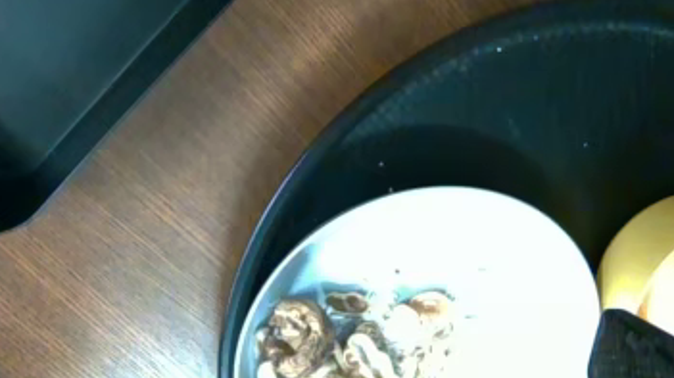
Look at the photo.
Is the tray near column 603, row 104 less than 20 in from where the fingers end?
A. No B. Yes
B.
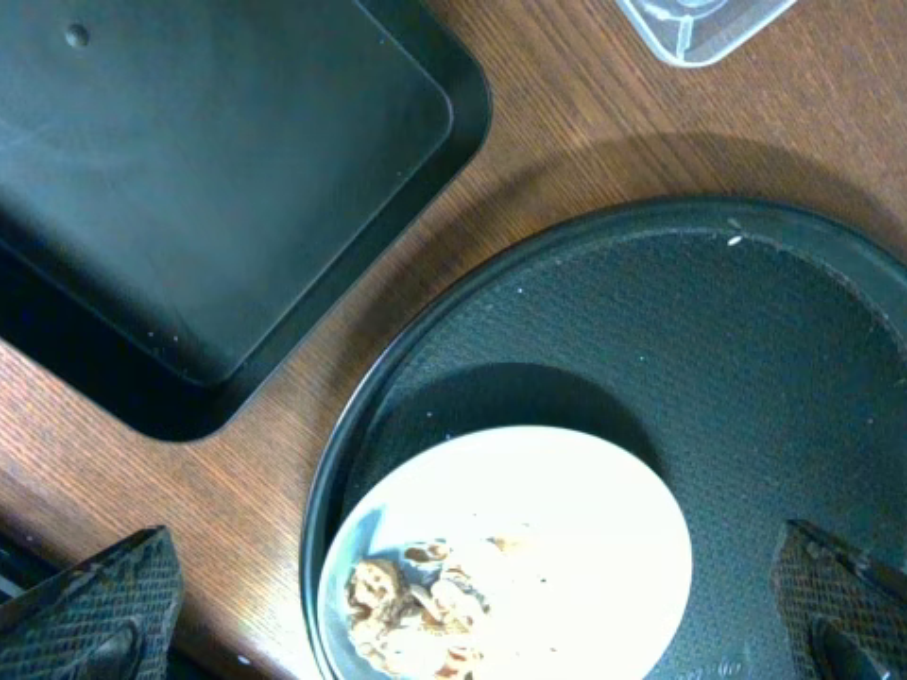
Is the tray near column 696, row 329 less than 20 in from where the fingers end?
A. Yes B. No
A.
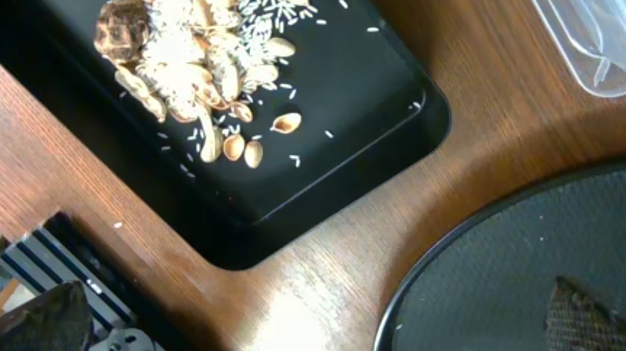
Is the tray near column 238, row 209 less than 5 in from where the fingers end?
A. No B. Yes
A.
